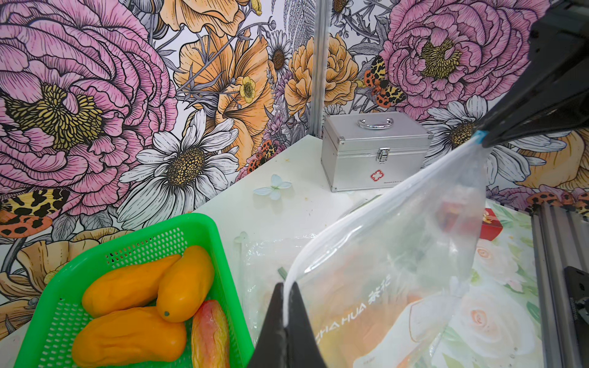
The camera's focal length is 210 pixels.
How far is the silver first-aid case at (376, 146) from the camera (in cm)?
59.3
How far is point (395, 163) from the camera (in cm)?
57.3
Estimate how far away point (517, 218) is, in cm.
52.9
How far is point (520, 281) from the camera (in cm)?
41.0
